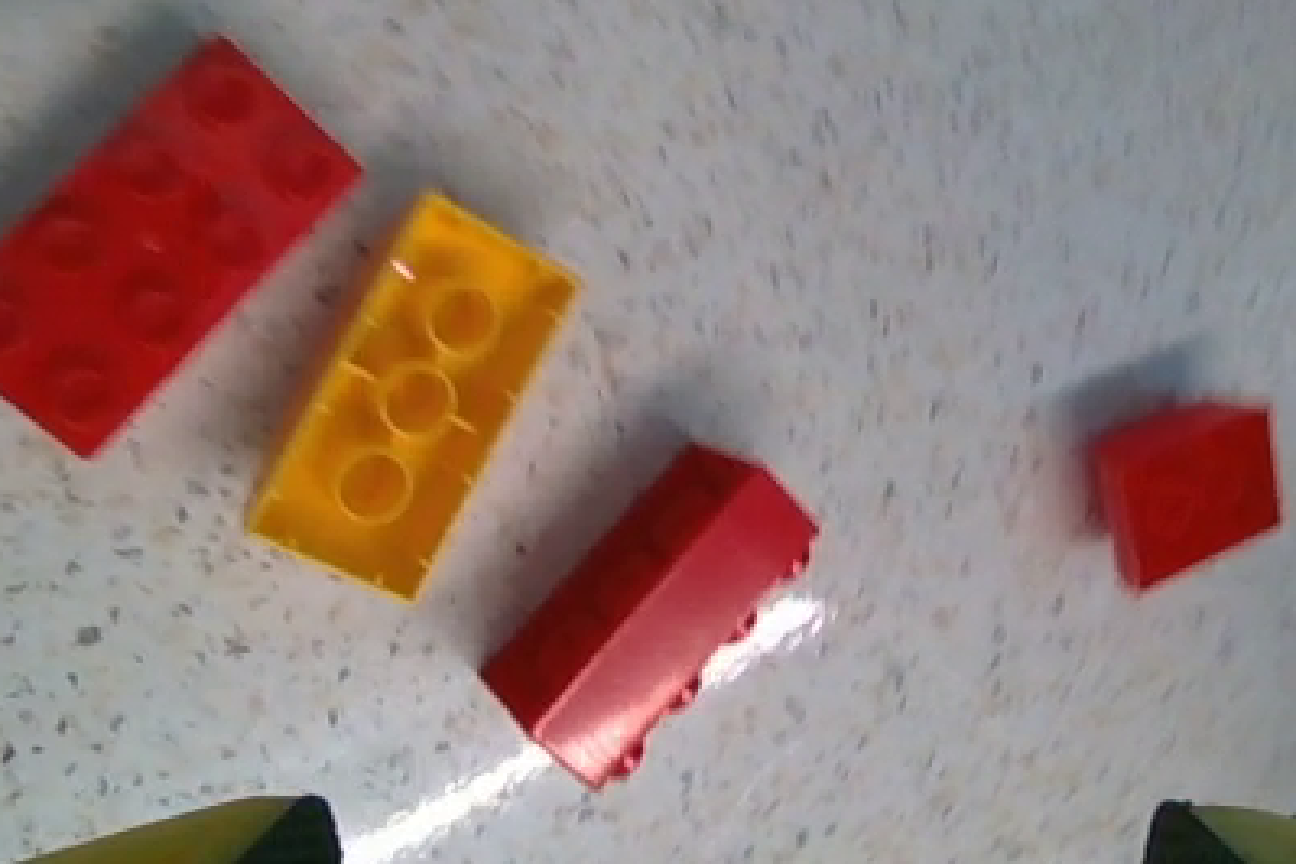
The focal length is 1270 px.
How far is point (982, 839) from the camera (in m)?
0.303
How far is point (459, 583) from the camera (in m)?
0.241
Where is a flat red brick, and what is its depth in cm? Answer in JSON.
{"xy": [141, 241], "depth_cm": 19.4}
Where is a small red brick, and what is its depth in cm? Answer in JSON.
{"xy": [1187, 495], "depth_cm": 29.0}
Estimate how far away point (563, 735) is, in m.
0.220
